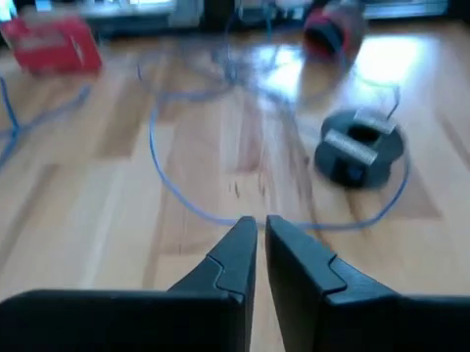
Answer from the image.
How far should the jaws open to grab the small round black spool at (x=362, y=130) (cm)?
Looks like 6.1 centimetres.

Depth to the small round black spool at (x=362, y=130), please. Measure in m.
Somewhere near 0.277 metres.

